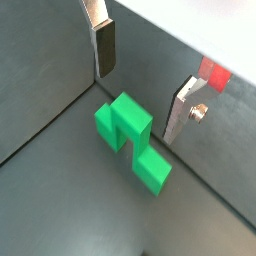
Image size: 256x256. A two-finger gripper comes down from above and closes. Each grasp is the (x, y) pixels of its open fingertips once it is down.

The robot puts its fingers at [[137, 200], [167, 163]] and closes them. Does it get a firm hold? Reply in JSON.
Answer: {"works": false, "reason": "off_balance"}

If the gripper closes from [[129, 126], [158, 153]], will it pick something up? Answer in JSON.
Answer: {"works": false, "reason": "finger_hits_object"}

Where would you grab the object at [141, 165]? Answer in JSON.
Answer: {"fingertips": [[118, 151], [154, 119]]}

